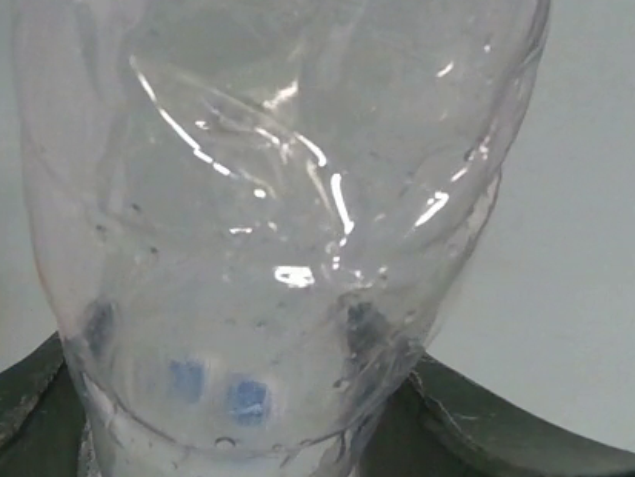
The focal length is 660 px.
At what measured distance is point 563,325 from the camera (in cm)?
32.1

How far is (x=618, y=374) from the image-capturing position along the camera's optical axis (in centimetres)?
31.5

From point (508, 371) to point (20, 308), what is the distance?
0.269m

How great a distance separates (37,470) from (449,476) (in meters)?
0.053

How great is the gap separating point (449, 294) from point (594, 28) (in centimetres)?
14.5

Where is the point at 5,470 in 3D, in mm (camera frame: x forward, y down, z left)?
(72, 26, 36)

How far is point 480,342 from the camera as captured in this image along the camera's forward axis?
0.326 metres

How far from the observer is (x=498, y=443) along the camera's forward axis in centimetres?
7.5

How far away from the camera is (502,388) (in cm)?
32.3

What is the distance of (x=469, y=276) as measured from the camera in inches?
13.01

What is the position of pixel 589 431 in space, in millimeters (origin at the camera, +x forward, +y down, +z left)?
(314, 88, -122)

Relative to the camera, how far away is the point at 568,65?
0.332 meters

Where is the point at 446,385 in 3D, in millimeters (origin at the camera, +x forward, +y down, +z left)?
(98, 21, -18)

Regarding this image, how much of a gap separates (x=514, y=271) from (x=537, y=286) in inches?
0.49

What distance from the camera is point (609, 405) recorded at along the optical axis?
1.030 feet

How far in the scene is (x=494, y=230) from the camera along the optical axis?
12.98 inches
